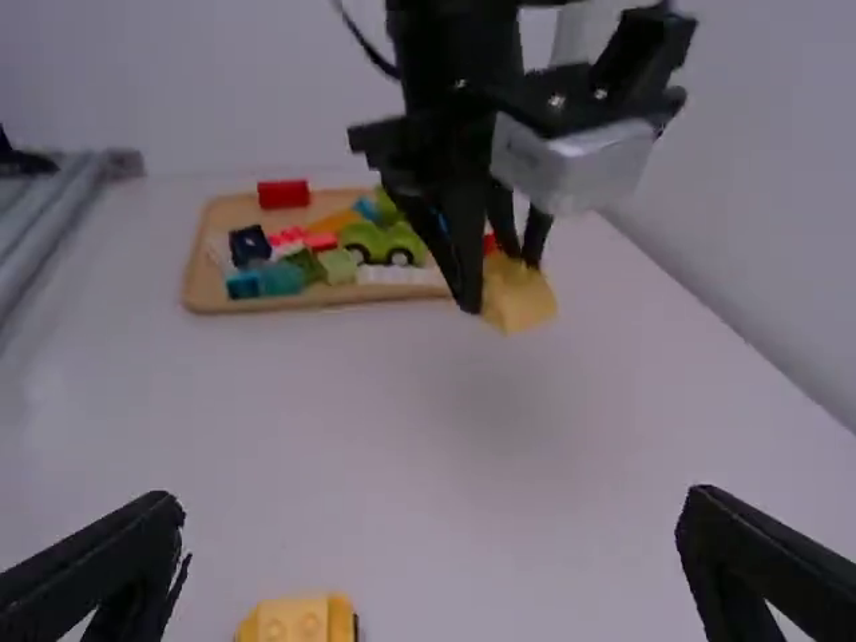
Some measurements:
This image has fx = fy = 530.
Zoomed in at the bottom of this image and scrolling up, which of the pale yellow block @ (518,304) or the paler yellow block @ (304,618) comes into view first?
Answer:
the paler yellow block
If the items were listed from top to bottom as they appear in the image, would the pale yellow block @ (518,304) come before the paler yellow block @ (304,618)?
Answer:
yes
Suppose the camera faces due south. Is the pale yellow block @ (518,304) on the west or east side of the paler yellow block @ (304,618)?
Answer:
west
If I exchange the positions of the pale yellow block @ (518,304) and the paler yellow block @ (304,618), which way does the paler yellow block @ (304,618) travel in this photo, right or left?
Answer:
right
